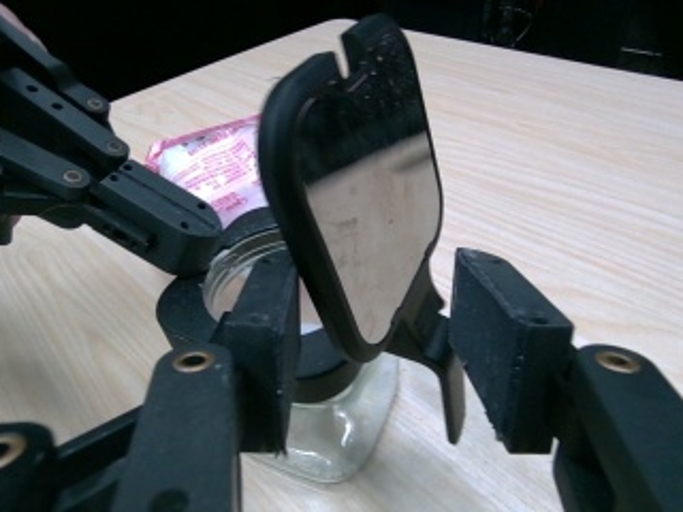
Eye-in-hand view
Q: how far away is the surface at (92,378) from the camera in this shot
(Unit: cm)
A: 23.7
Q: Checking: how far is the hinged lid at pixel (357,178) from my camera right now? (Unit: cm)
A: 10.8
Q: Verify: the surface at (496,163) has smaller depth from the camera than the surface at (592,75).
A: yes
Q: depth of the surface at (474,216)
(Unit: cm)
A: 31.4
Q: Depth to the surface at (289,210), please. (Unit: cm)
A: 7.8
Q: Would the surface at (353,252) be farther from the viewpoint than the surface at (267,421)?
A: yes
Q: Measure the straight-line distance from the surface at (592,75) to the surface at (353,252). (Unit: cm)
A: 48.6
